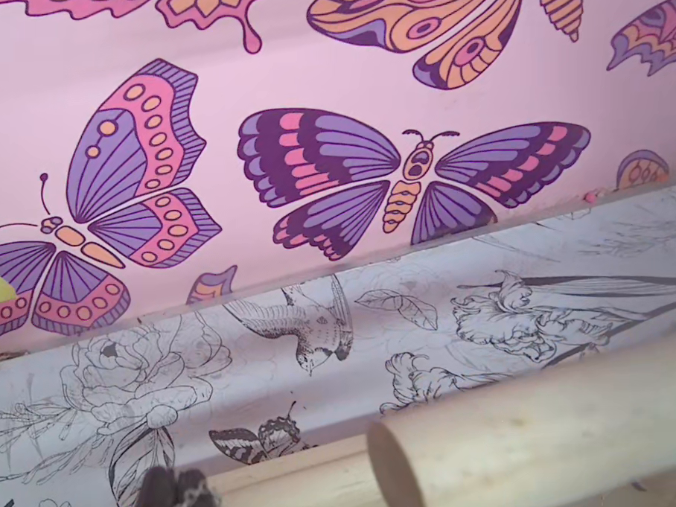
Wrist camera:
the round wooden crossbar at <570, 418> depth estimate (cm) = 9
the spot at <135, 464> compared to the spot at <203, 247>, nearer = spot at <135, 464>
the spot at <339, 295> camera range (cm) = 48
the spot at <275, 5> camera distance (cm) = 38
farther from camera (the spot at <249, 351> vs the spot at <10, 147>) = spot at <249, 351>
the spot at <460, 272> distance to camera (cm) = 52
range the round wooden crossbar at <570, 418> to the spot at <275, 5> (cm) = 36
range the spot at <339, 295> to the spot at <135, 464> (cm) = 23
